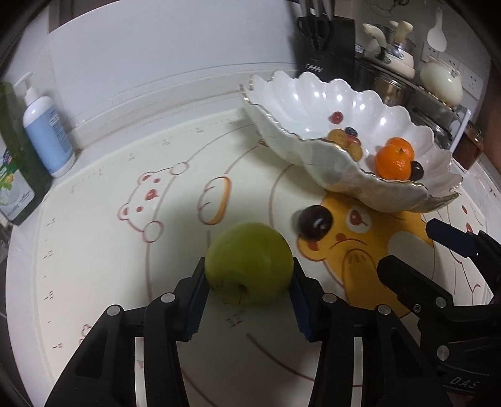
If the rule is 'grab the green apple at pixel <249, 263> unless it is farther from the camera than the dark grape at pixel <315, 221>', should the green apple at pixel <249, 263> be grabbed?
yes

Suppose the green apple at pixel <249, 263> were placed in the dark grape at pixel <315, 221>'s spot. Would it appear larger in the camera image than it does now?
no

